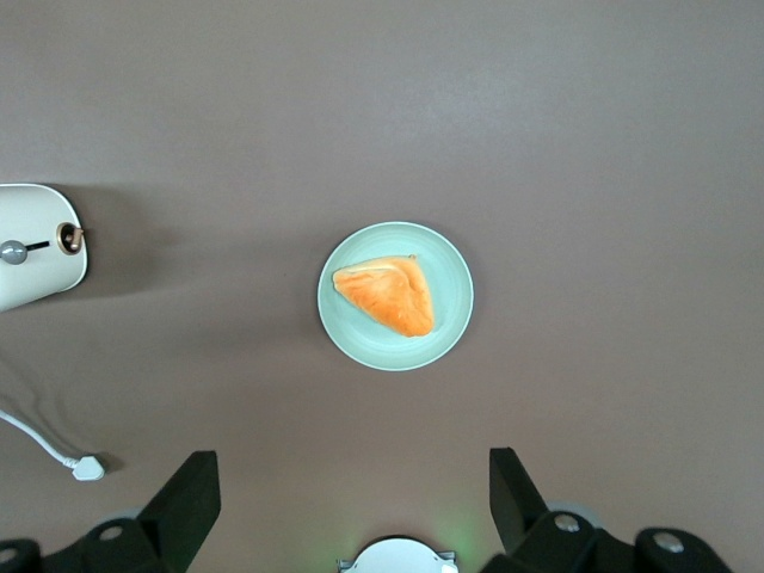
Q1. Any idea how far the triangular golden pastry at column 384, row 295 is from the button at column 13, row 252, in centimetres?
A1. The 3D distance between the triangular golden pastry and the button comes to 38.8 cm.

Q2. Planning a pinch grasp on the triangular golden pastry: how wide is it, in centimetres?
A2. The physical width of the triangular golden pastry comes out to 9.6 cm.

